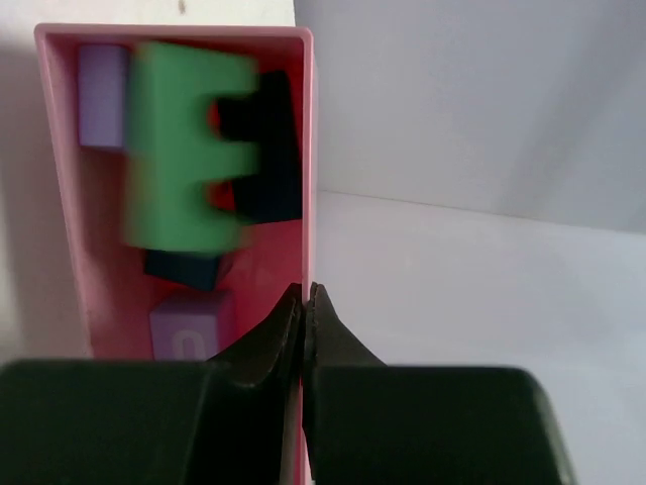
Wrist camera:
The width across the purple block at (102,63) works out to 1.3 cm.
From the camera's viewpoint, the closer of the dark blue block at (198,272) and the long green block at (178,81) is the long green block.
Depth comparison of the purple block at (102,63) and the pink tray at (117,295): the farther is the pink tray.
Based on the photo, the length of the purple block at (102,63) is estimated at 2.8 cm.
